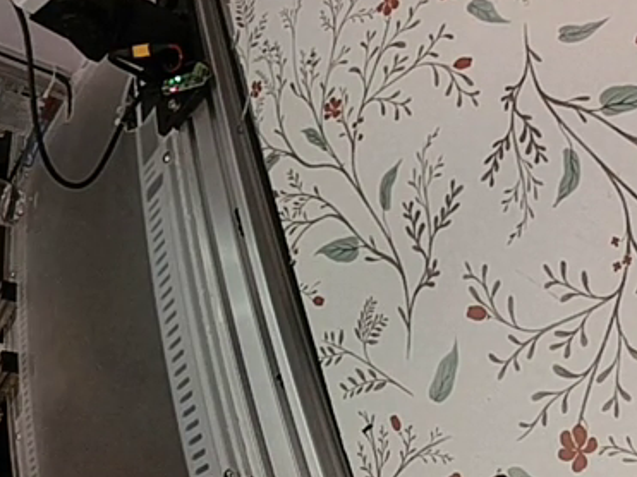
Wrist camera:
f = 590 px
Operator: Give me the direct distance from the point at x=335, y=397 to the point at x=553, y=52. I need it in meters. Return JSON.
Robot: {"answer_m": 0.213}
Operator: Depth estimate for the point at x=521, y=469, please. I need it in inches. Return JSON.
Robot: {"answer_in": 9.0}
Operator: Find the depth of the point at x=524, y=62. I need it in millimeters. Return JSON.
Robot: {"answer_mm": 269}
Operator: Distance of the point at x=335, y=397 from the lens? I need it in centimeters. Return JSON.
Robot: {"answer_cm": 31.3}
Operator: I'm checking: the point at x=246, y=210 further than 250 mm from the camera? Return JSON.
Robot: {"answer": true}
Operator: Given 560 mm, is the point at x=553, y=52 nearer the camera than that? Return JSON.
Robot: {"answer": true}
